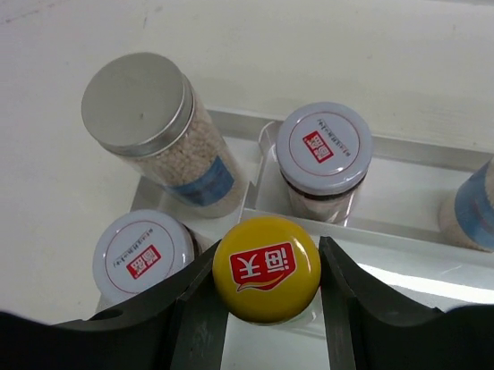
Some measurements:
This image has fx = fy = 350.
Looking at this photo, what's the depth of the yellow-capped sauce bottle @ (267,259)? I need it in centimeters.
About 10.5 cm
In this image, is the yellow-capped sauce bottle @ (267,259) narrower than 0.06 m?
Yes
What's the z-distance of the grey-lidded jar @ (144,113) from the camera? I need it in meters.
About 0.179 m
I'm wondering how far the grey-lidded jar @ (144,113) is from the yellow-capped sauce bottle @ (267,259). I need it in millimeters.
About 118 mm
